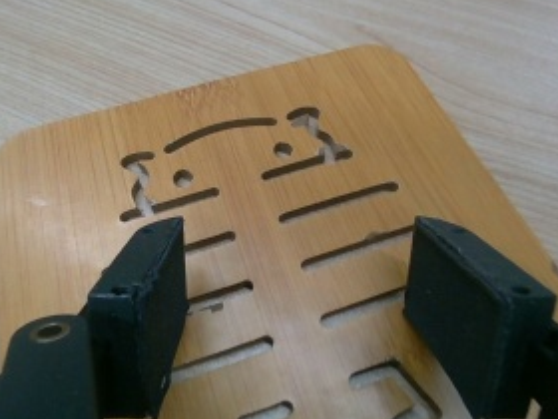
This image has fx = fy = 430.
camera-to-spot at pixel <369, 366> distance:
0.102 m
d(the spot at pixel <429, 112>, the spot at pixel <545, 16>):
0.075 m
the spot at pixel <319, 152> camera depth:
0.135 m
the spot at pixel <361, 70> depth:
0.152 m
